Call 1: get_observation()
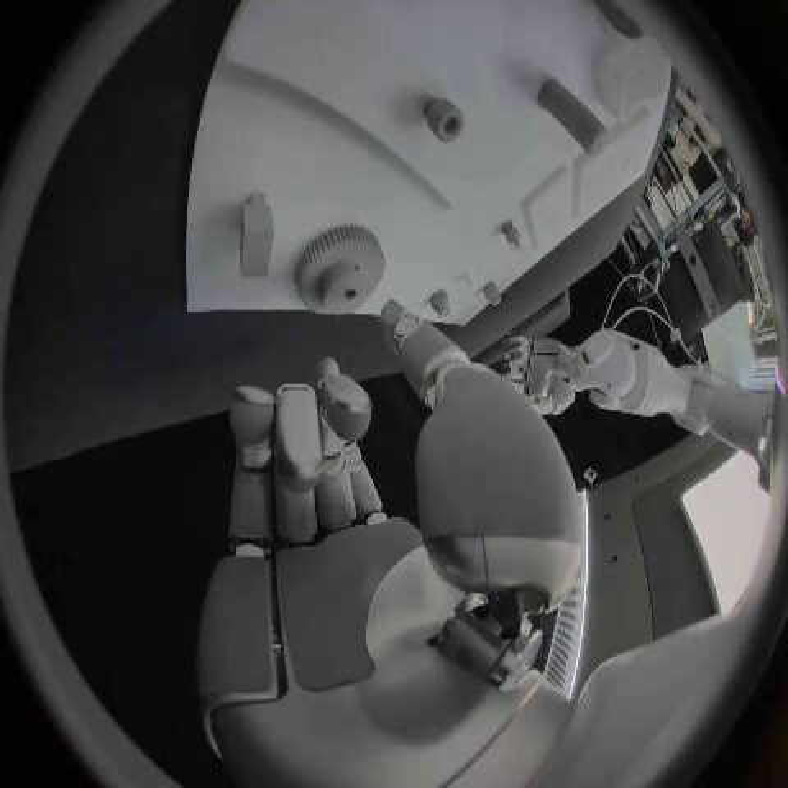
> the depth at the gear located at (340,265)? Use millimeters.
124
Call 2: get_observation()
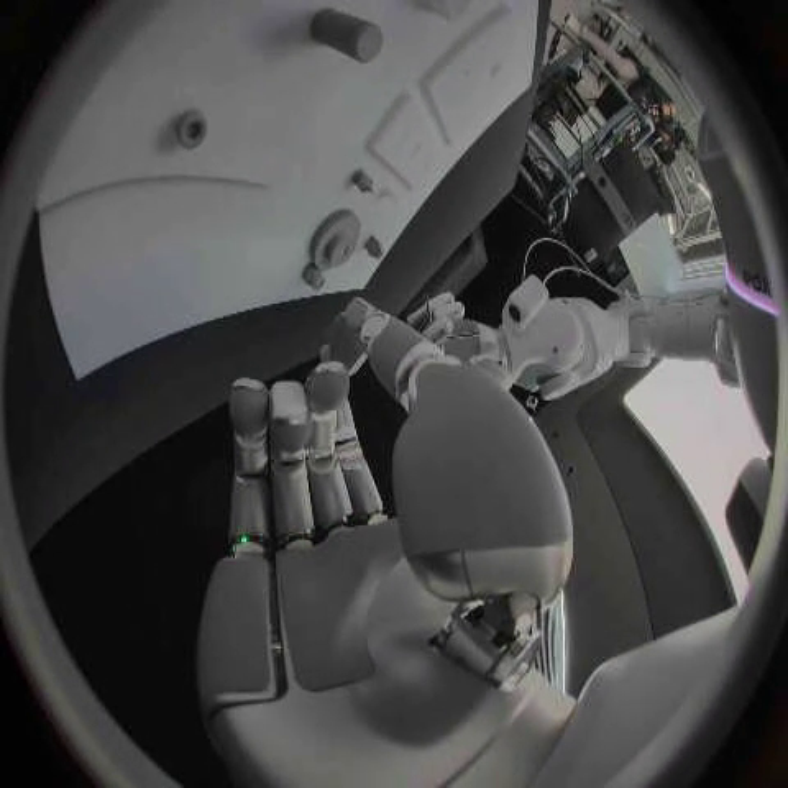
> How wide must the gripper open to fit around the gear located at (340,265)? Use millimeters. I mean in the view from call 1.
58
